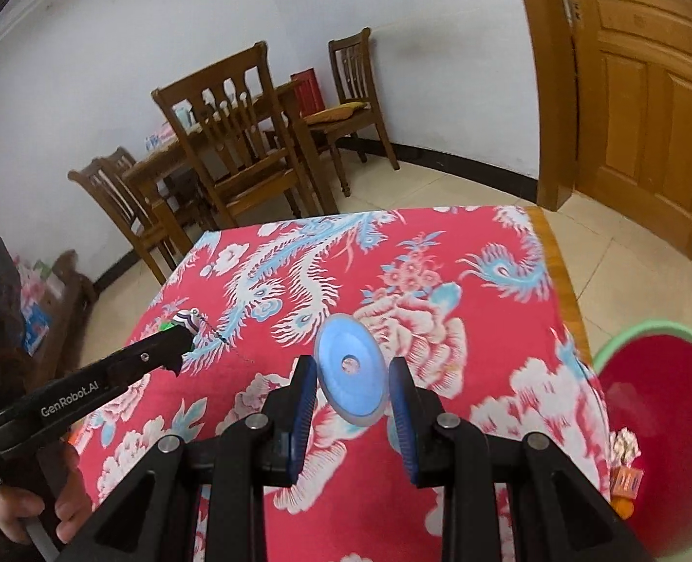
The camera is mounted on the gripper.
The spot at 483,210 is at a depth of 34.3 centimeters.
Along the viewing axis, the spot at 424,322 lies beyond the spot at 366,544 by 11.8 centimeters.
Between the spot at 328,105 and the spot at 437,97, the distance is 106.7 centimeters.
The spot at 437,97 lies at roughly 128.5 centimeters from the camera.
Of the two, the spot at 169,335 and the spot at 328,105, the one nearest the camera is the spot at 169,335.
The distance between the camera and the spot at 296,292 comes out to 33.0 centimeters.
